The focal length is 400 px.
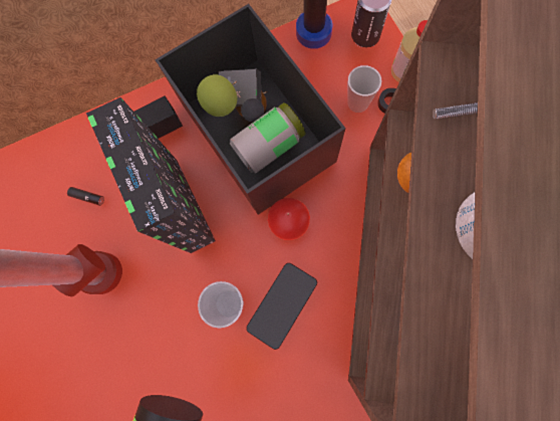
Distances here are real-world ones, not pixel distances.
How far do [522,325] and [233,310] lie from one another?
60.2cm

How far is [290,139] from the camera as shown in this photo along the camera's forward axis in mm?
715

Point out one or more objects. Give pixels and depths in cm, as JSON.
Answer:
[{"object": "battery", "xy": [85, 196], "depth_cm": 81.9}, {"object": "box", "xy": [160, 117], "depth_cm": 80.7}, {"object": "cup", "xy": [362, 84], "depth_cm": 82.7}, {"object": "ball", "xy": [252, 110], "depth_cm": 72.3}]

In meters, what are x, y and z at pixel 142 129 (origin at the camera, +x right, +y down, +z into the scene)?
(-0.215, -0.127, 0.623)

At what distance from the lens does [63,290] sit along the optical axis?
0.68 m

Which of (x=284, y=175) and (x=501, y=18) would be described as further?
(x=284, y=175)

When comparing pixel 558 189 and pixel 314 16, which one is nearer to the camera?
pixel 558 189

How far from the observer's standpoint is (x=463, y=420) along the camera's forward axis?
38.2cm

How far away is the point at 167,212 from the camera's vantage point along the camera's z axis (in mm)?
544

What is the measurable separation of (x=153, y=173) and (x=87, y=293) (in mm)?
382

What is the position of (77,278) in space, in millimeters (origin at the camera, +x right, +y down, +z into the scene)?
(-341, 115, 678)

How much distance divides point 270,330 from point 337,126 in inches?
15.71

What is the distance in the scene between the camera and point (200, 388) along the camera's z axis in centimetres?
74.7

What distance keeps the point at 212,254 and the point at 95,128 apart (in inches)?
13.03

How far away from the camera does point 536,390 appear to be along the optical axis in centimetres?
22.4

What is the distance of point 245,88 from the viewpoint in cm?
76.3

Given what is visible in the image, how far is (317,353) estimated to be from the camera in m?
0.75

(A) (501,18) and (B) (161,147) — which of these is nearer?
(A) (501,18)
